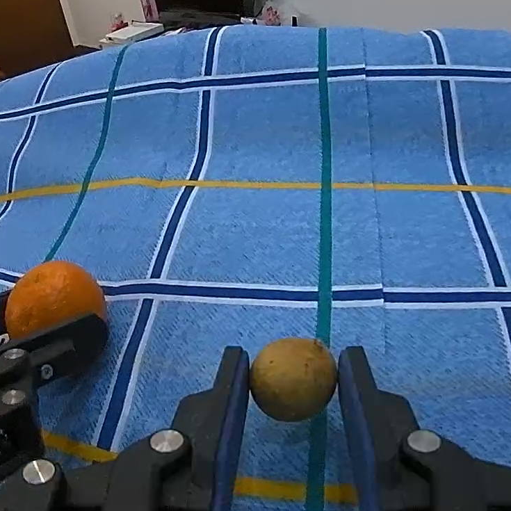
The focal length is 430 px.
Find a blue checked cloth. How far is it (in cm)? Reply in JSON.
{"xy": [491, 303], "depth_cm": 16.0}
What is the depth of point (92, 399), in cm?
14.9
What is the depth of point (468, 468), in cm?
6.8
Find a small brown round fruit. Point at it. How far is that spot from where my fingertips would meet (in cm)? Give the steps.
Where the fingertips would meet: pixel (293, 367), depth ≈ 12.9 cm
Small brown round fruit: pixel (294, 375), depth ≈ 11.2 cm
Forward = object depth - fingertip depth = 11.2 - 12.9 = -1.7 cm
Right of the fingertips ≈ 0.0 cm
Down from the fingertips ≈ -0.3 cm
Distance = √(forward² + right² + down²) = √((-1.7)² + 0.0² + (-0.3)²) = 1.7 cm
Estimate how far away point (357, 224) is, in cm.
20.5
